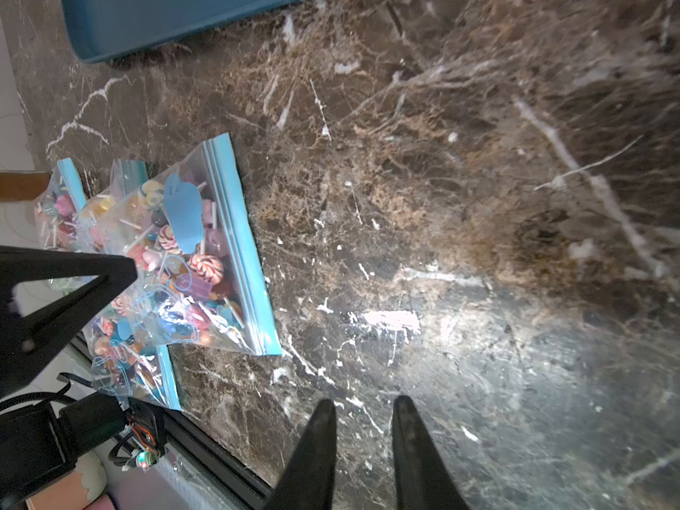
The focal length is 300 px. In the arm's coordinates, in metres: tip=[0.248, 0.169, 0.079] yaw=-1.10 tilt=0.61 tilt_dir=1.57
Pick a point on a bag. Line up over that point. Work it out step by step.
Bag: pixel (189, 257)
Spot straight below the gripper: (436, 324)
Offset right in the picture ~ -0.198 m
Offset up in the picture ~ 0.011 m
Picture right, in the arm's axes = (cos(yaw), sin(yaw)) = (cos(-1.10), sin(-1.10)) = (0.454, -0.891)
Picture up, in the arm's axes = (-sin(yaw), cos(yaw)) = (0.891, 0.454)
Move = offset right * picture right + offset up * picture up = -0.198 * (0.454, -0.891) + 0.011 * (0.891, 0.454) = (-0.080, 0.181) m
Goal = tip + move = (0.248, 0.169) + (-0.080, 0.181) = (0.168, 0.350) m
Distance to move = sqrt((-0.080)**2 + 0.181**2) = 0.198 m
Lined up to begin with (within 0.02 m)? 0.198 >= 0.02, so no
